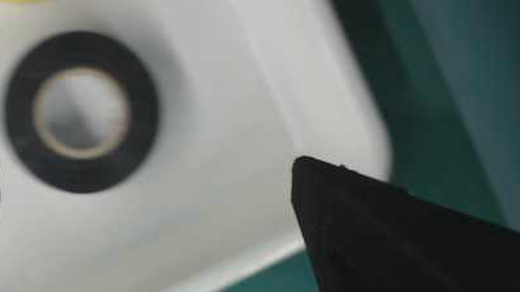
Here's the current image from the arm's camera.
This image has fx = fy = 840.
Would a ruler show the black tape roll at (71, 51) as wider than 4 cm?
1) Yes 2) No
1)

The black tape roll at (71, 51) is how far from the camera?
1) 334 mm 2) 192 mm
1)

